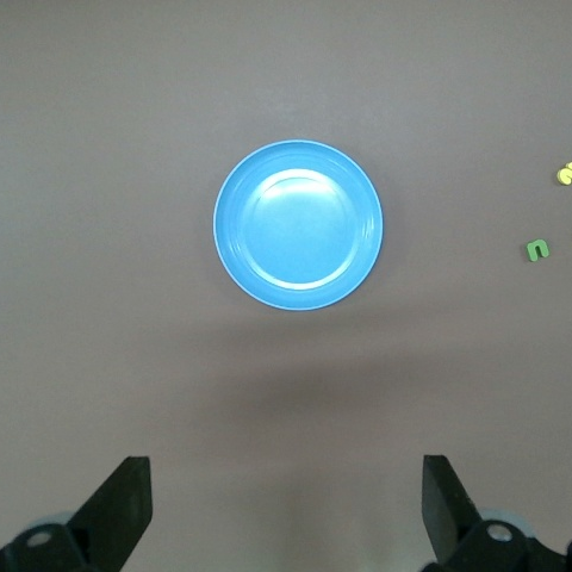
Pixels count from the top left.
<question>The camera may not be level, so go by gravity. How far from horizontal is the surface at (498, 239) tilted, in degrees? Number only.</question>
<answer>0</answer>
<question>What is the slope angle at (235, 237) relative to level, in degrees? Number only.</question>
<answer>21</answer>
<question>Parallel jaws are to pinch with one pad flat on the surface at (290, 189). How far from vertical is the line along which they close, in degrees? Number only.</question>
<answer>1</answer>
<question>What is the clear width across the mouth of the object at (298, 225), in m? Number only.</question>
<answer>0.18</answer>
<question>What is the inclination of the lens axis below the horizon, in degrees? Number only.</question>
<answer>80</answer>
